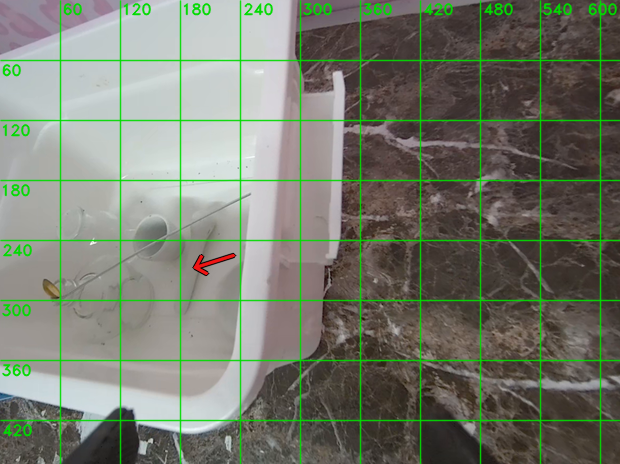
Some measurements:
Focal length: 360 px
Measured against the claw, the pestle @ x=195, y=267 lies left.
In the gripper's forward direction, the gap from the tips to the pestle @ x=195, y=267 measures 0.246 m.
